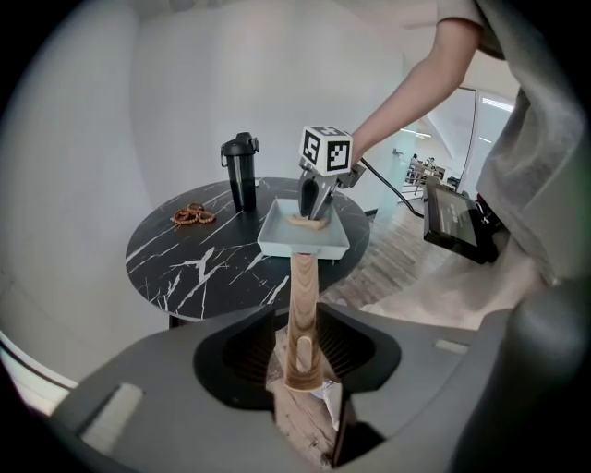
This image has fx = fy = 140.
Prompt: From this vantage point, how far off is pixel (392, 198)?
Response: 1.761 m

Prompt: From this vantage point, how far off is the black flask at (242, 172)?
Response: 0.348 m

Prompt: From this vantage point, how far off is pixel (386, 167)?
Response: 1.497 m

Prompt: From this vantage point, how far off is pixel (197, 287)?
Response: 0.190 m

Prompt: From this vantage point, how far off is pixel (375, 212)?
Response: 1.955 m

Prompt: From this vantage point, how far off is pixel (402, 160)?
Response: 1.438 m

